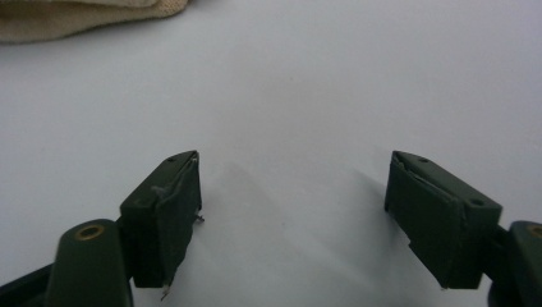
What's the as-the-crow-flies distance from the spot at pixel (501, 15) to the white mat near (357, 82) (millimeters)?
roughly 112 millimeters
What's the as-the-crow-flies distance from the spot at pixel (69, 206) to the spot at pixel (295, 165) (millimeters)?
roughly 93 millimeters
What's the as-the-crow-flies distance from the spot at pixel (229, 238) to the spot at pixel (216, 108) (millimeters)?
roughly 61 millimeters
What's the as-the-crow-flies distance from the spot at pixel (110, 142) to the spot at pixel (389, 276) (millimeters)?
roughly 127 millimeters
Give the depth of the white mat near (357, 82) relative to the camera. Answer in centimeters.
Somewhere near 14.2 centimeters.
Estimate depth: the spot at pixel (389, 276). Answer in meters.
0.100 meters from the camera.
